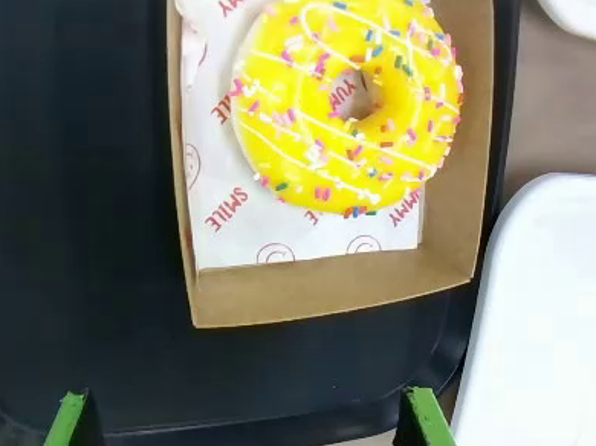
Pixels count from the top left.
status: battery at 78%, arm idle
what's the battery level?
78%
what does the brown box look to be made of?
It looks like cardboard.
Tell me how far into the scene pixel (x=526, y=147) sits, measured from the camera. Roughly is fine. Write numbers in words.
Twenty-eight centimetres.
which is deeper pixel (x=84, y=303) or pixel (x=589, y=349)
Pixel (x=589, y=349).
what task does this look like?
Probably picking or packing food
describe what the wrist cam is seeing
A yellow-iced donut with sprinkles sits on printed paper in an open brown box, on a black tray with white items off to the right.
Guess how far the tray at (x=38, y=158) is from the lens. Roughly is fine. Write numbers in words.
Twenty centimetres.
